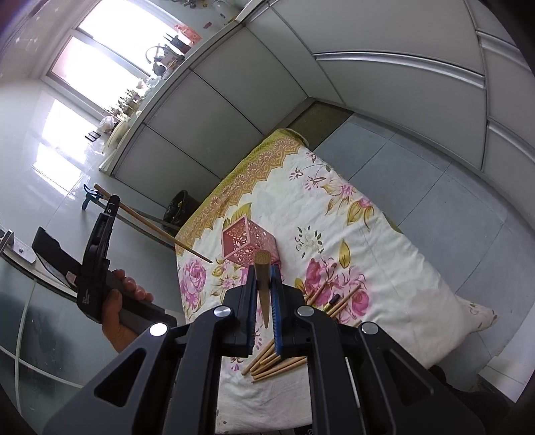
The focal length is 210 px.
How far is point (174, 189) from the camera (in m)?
1.256
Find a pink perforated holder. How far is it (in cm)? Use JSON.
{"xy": [242, 250], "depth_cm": 38.8}
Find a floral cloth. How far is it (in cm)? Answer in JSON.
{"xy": [337, 242], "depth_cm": 36.3}
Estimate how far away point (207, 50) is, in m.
0.799
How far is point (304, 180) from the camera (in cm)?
49.9
